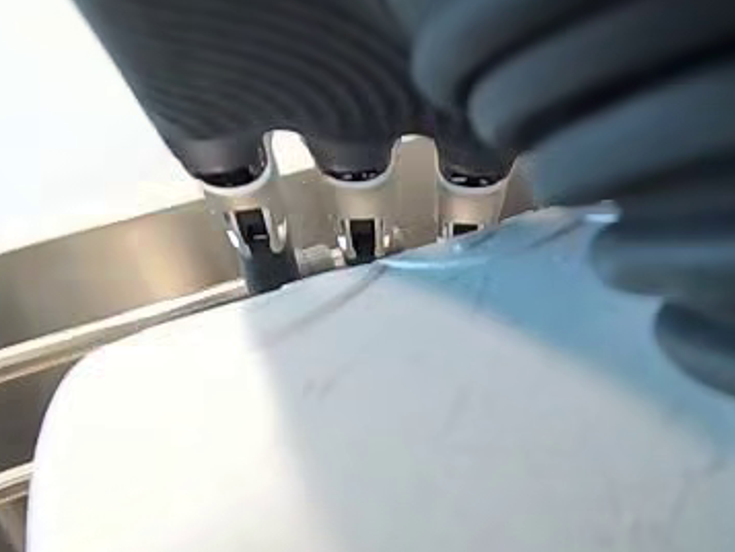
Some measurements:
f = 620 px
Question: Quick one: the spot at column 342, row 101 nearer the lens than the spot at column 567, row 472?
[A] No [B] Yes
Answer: [A]

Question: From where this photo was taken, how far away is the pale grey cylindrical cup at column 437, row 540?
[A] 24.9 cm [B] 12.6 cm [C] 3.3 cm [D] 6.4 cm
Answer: [D]

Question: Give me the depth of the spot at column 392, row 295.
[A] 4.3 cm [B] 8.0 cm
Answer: [B]

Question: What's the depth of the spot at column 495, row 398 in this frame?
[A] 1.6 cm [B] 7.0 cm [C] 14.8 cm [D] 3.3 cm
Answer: [B]

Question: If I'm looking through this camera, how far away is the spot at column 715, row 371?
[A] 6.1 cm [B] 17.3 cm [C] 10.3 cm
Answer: [A]

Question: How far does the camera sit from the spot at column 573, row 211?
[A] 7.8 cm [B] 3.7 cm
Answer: [A]

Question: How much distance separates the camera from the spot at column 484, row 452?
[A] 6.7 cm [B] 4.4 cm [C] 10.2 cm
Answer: [A]

